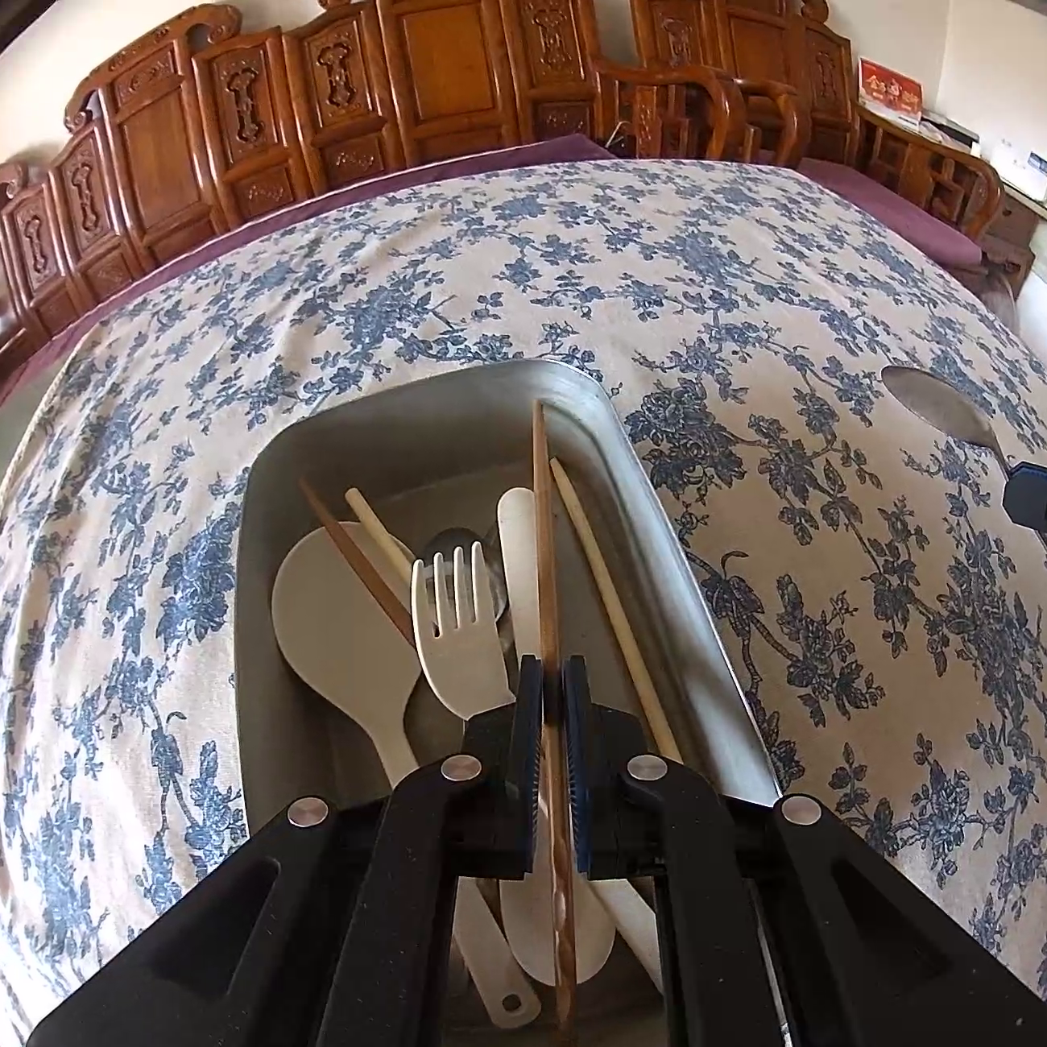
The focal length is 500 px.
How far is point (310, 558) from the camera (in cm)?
14.7
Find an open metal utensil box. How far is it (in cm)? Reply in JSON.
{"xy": [629, 464], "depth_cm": 14.5}
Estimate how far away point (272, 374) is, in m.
0.256
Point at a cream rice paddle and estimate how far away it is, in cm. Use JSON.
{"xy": [336, 629], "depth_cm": 14.3}
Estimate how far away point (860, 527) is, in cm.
18.7
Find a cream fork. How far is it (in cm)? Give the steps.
Pixel: (463, 666)
Edge pixels: (415, 641), (496, 626)
Apparent size = √((496 − 415)² + (641 − 626)²) = 82 px
Physical size ≈ 2.4 cm
Distance from the camera = focal length × physical size ÷ apparent size = 500 × 2.4 ÷ 82 = 14.6 cm
